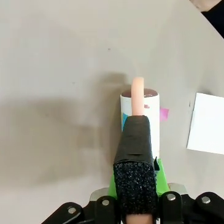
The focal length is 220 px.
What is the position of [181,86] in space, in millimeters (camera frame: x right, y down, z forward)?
(109, -41, 336)

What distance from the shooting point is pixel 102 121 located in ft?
0.80

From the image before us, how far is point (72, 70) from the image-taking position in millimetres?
211

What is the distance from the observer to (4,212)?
180mm

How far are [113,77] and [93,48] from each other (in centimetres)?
4.1

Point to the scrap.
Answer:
(164, 113)

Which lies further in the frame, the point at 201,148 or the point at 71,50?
the point at 201,148

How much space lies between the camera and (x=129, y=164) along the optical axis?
106mm

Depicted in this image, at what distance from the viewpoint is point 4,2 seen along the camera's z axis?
0.511 ft

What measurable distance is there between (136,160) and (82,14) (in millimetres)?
162

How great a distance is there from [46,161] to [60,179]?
0.089 ft

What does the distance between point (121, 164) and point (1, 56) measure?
133mm

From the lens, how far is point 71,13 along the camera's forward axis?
0.651 feet

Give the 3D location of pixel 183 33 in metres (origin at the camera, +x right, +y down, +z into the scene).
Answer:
(0.112, -0.125, 0.323)

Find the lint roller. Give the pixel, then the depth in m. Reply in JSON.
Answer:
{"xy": [141, 110], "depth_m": 0.184}

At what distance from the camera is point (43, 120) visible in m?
0.20

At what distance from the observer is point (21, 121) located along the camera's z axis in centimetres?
18.4

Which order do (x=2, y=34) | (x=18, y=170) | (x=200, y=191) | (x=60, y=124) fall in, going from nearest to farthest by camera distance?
(x=2, y=34) < (x=18, y=170) < (x=60, y=124) < (x=200, y=191)

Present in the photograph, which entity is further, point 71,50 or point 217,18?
point 217,18
